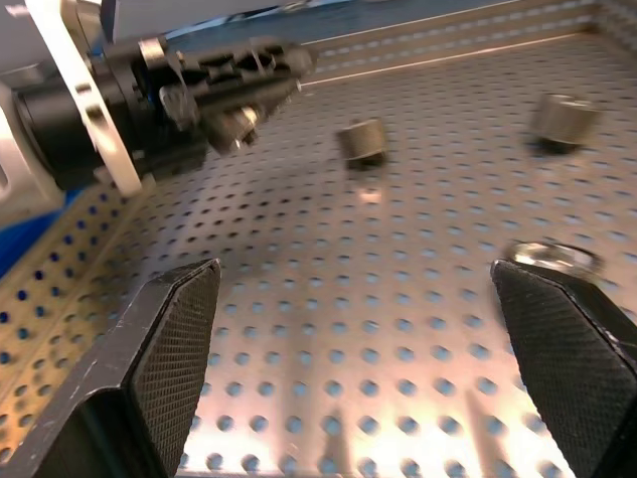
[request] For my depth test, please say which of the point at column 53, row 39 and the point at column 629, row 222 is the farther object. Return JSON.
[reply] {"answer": "point at column 629, row 222"}
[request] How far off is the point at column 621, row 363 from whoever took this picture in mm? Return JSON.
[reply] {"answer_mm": 61}
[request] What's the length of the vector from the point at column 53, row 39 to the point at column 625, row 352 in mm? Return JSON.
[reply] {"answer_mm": 196}
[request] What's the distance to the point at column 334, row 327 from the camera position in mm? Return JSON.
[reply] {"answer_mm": 200}
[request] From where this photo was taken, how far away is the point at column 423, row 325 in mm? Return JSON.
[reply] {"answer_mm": 189}
